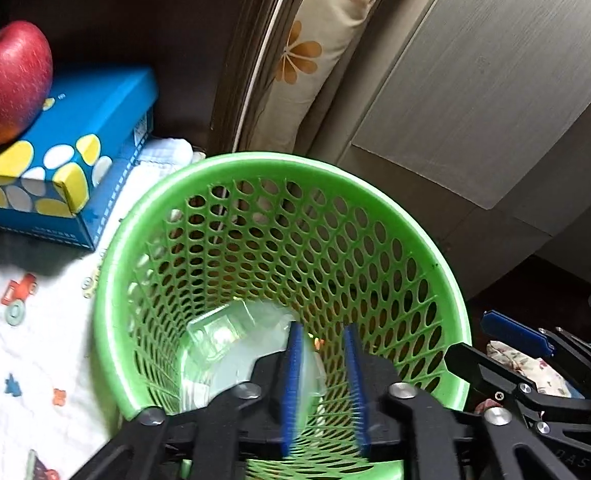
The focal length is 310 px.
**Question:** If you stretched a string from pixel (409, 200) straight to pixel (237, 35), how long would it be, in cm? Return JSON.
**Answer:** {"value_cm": 52.6}

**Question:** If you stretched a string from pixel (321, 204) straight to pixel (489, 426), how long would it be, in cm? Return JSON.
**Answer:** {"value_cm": 25.7}

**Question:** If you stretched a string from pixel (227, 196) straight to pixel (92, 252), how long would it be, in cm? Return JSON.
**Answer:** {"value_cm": 12.6}

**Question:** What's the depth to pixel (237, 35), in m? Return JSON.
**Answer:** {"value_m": 0.226}

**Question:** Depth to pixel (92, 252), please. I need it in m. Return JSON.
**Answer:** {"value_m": 0.213}

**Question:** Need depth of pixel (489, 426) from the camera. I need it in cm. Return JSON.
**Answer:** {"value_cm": 5.6}

